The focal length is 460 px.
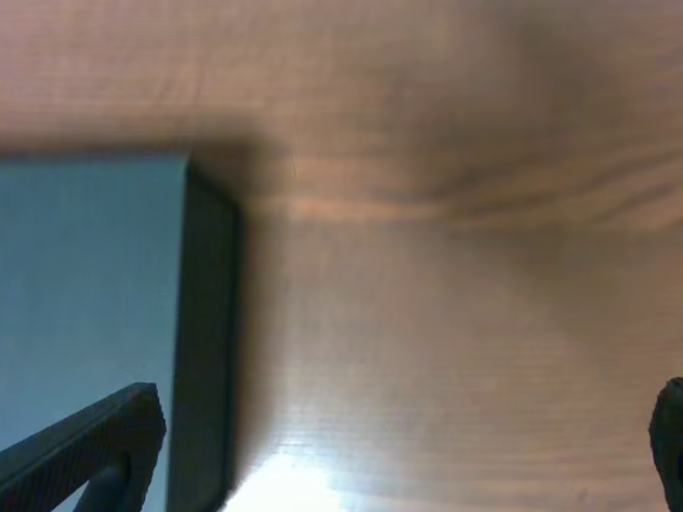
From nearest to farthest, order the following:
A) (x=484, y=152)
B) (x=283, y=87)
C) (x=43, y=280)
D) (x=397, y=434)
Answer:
1. (x=43, y=280)
2. (x=397, y=434)
3. (x=484, y=152)
4. (x=283, y=87)

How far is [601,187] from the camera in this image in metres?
0.281

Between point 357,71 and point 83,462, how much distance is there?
29.3cm

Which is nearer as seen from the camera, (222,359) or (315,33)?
(222,359)

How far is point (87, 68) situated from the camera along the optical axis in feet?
1.119

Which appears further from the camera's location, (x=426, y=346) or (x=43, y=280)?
(x=426, y=346)

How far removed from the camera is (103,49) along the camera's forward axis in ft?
1.123

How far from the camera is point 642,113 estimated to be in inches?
11.23

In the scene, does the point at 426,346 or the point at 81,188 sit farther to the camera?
the point at 426,346

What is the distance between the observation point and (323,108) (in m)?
0.313

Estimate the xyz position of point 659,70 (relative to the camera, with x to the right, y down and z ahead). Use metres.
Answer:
(0.212, -0.124, 0.288)

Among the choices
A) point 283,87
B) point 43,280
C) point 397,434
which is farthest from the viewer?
point 283,87

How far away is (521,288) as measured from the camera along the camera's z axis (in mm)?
277

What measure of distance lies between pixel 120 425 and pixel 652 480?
0.291 metres

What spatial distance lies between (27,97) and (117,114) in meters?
0.069

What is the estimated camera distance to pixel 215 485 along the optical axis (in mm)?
263

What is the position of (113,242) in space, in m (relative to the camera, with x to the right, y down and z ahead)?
(-0.107, -0.006, 0.227)

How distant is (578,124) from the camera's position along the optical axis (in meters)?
0.289

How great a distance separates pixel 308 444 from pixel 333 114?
0.211 metres

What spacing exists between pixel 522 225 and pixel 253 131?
18.8 cm

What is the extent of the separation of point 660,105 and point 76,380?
370 millimetres

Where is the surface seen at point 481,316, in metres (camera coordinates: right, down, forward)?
(0.086, 0.037, 0.277)

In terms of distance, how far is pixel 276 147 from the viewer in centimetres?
31.3
